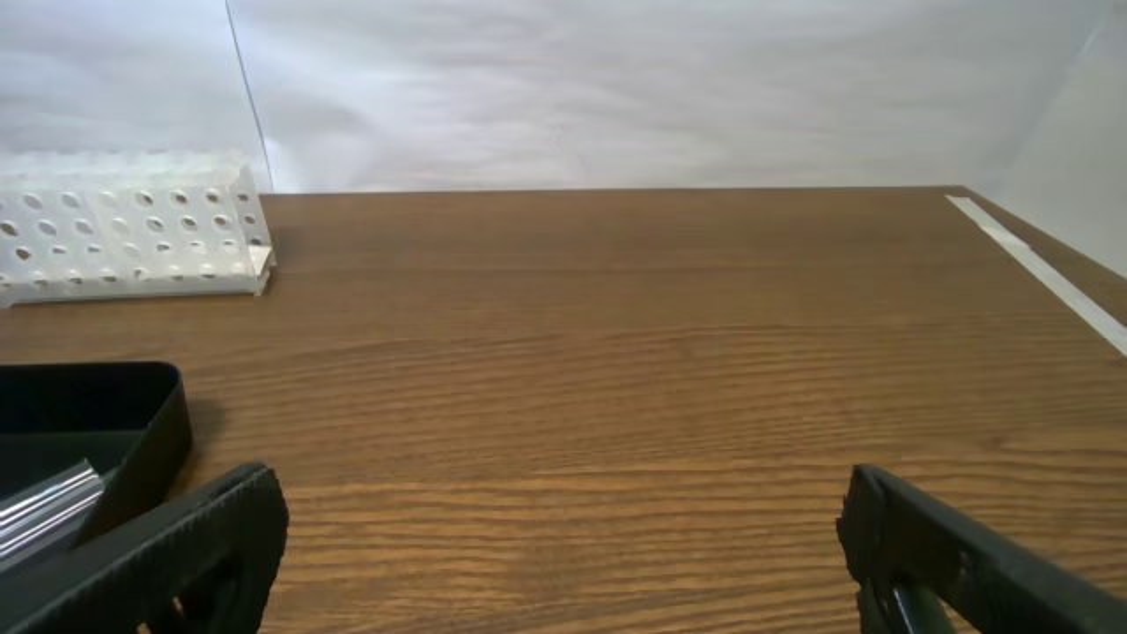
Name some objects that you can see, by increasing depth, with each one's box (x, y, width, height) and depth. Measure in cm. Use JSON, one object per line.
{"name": "silver metal rod", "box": [0, 461, 104, 111], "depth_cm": 26.6}
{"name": "black plastic bin", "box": [0, 363, 192, 186], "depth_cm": 31.1}
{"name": "white perforated rack", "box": [0, 151, 275, 157], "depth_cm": 38.7}

